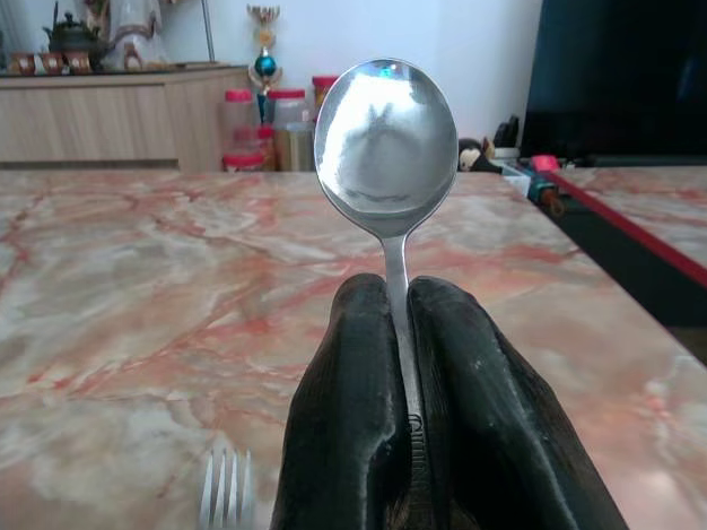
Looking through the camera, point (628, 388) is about 282 mm away.
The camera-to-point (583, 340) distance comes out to 330 mm.
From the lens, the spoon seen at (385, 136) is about 126 mm away.
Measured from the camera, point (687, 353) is 315 mm away.
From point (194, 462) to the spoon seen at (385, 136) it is 197 mm.
